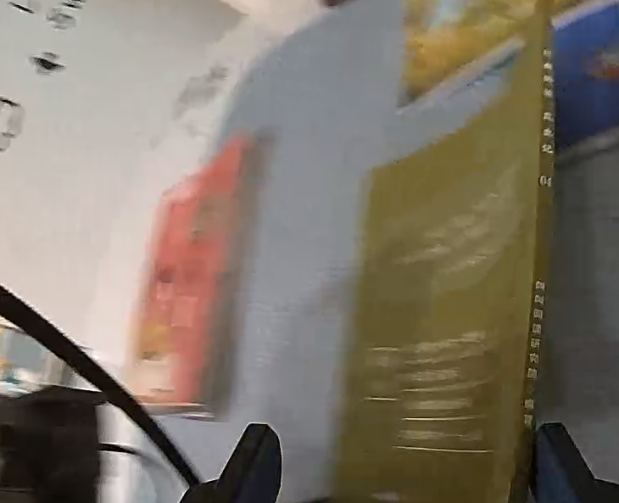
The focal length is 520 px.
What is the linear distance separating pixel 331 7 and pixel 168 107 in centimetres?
54.6

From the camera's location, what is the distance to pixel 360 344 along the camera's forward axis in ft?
0.87

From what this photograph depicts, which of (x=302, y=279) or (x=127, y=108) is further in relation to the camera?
(x=127, y=108)

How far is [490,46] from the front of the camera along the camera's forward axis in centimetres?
25.0

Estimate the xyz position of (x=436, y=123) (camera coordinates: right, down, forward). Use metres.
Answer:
(0.067, -0.071, 0.275)

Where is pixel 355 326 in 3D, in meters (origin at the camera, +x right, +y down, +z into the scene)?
(0.024, 0.039, 0.272)

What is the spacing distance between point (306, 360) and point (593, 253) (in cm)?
17.6

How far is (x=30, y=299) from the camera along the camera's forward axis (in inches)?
60.20

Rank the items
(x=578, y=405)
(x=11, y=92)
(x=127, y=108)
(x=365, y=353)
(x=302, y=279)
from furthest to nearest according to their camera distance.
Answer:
1. (x=127, y=108)
2. (x=11, y=92)
3. (x=302, y=279)
4. (x=365, y=353)
5. (x=578, y=405)

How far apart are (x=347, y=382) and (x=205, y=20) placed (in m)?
2.00

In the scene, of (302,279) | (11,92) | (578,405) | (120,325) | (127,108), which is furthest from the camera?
(127,108)

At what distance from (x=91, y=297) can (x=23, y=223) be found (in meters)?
0.34

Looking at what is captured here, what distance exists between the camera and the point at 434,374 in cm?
21.5

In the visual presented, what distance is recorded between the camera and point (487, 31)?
255 mm

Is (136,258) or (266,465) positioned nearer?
(266,465)

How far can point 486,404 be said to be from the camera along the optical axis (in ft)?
0.62

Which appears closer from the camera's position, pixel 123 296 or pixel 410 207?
pixel 410 207

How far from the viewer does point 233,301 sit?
0.39m

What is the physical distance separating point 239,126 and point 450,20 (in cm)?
27.9

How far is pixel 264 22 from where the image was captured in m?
0.64

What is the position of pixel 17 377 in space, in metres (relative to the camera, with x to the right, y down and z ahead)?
(-1.237, 0.479, 1.890)

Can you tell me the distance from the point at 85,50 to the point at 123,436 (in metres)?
1.58

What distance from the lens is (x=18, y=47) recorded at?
1.51 meters
